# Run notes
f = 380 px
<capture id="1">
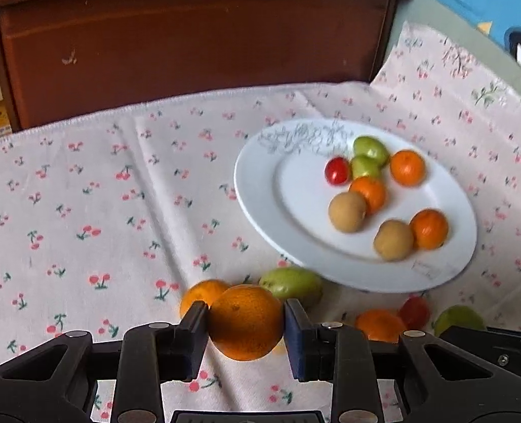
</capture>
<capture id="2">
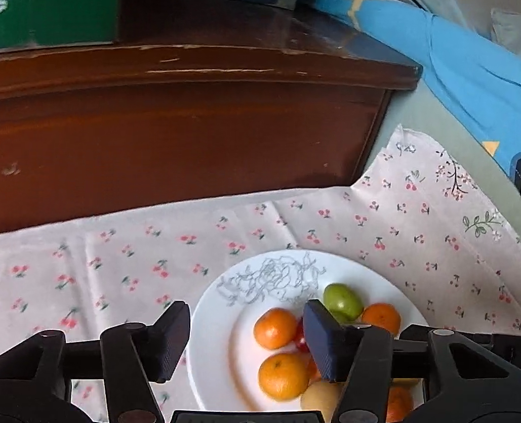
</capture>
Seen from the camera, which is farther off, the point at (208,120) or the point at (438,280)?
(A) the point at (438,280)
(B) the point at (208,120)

(A)

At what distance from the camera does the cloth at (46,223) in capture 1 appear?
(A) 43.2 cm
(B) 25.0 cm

(B)

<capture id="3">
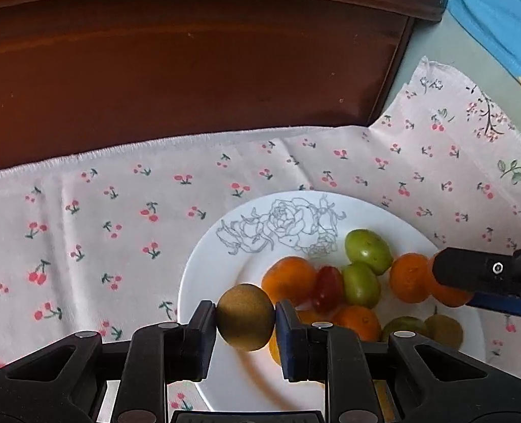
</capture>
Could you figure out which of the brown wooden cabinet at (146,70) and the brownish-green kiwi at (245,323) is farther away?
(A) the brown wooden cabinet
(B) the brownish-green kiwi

(A)

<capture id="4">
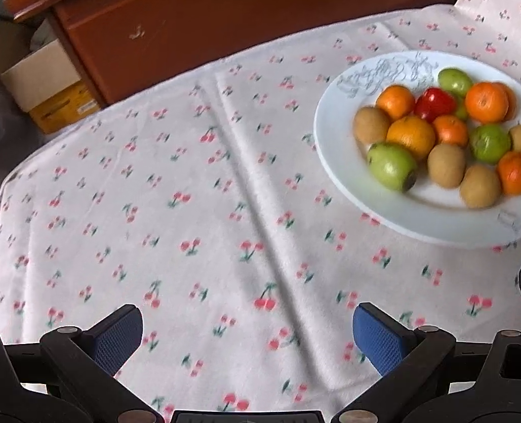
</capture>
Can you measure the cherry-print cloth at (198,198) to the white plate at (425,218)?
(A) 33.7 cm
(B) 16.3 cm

(B)

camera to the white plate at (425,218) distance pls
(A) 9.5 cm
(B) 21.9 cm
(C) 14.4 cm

(B)

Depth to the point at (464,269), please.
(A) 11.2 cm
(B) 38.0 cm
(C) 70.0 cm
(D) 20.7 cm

(D)

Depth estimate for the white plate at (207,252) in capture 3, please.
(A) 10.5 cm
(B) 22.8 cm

(B)

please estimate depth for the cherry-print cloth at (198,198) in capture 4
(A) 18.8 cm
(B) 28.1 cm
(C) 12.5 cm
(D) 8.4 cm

(B)

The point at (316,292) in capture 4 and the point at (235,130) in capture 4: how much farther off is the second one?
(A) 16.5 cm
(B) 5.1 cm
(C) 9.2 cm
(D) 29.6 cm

(C)

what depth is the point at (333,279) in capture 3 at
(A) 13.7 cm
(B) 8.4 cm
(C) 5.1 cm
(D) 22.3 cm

(D)

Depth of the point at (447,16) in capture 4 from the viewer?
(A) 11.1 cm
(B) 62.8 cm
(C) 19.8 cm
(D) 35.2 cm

(D)

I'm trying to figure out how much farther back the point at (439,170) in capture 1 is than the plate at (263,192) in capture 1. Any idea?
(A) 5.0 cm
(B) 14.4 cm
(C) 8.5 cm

(A)

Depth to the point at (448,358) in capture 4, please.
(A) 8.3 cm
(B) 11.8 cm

(A)

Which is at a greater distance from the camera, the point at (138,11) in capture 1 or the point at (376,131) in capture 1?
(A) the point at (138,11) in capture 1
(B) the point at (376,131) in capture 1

(B)

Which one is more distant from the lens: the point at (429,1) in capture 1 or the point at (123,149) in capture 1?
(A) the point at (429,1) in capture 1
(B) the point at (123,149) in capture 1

(A)

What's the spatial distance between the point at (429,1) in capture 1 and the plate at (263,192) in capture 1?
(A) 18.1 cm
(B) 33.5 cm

(B)

